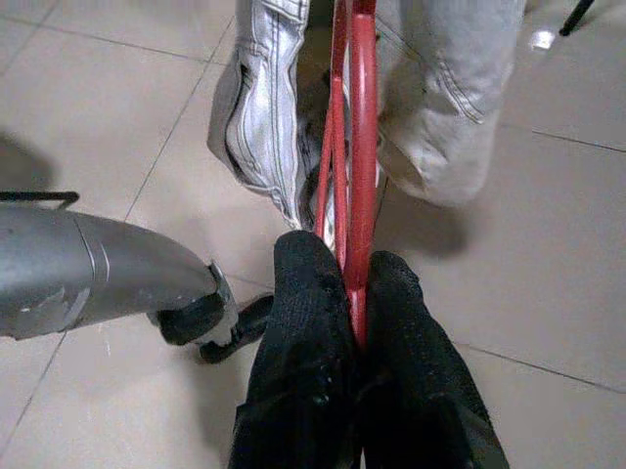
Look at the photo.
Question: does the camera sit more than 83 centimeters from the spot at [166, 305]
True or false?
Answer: False

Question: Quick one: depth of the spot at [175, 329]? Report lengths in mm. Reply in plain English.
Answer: The camera is separated from the spot at [175, 329] by 461 millimeters.

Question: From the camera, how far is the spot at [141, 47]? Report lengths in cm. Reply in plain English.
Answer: The depth of the spot at [141, 47] is 114.7 centimeters.

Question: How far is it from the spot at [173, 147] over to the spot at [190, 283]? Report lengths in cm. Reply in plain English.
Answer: The distance separating the spot at [173, 147] and the spot at [190, 283] is roughly 63.9 centimeters.

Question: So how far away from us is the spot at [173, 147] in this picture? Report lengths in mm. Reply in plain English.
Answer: The depth of the spot at [173, 147] is 978 millimeters.

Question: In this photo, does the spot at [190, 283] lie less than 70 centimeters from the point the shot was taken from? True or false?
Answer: True

